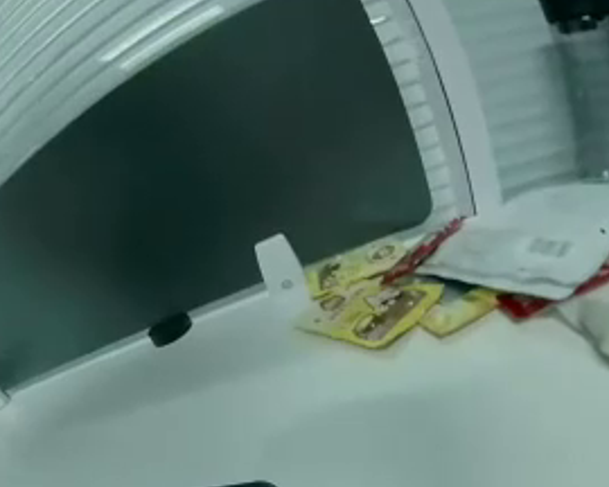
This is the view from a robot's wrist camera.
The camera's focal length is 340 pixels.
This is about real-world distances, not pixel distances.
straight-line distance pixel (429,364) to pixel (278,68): 26 cm
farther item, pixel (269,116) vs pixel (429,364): Pixel (269,116)
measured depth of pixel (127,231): 33 cm
